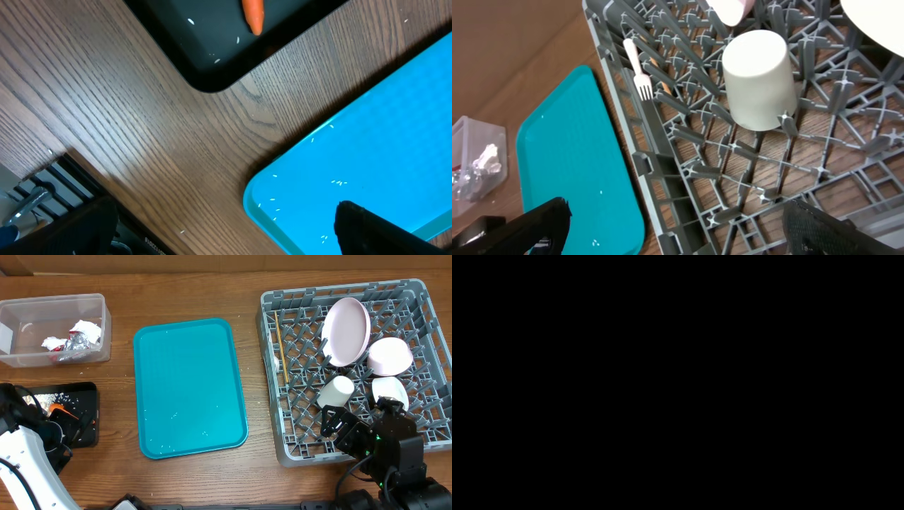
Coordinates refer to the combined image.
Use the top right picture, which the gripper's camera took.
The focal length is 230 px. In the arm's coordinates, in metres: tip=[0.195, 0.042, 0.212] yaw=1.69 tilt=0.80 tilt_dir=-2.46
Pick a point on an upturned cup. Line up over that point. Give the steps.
Upturned cup: at (756, 81)
Spot straight below the gripper: (760, 190)
Offset right in the picture ≈ 0.020 m
Offset up in the picture ≈ 0.097 m
Picture right, in the arm's axes = (cos(yaw), sin(yaw)) = (cos(1.69), sin(1.69)) = (-0.119, 0.993)
Picture up, in the arm's axes = (-sin(yaw), cos(yaw)) = (-0.993, -0.119)
Move = offset right × picture right + offset up × picture up = 0.020 × (-0.119, 0.993) + 0.097 × (-0.993, -0.119) = (-0.099, 0.008) m
Target = tip + move = (0.195, 0.042) + (-0.099, 0.008) = (0.096, 0.050) m
Distance to move = √((-0.099)² + 0.008²) = 0.099 m
Already lined up (within 0.02 m)? 0.099 ≥ 0.02, so no
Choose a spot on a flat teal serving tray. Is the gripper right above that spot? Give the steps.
Flat teal serving tray: at (572, 163)
Spot straight below the gripper: (760, 190)
Offset right in the picture ≈ -0.371 m
Offset up in the picture ≈ 0.041 m
Picture right, in the arm's axes = (cos(yaw), sin(yaw)) = (cos(1.69), sin(1.69)) = (-0.119, 0.993)
Picture up, in the arm's axes = (-sin(yaw), cos(yaw)) = (-0.993, -0.119)
Move = offset right × picture right + offset up × picture up = -0.371 × (-0.119, 0.993) + 0.041 × (-0.993, -0.119) = (0.003, -0.373) m
Target = tip + move = (0.195, 0.042) + (0.003, -0.373) = (0.198, -0.331) m
Distance to move = √(0.003² + (-0.373)²) = 0.373 m
Lined up (within 0.02 m)? 0.373 ≥ 0.02, so no
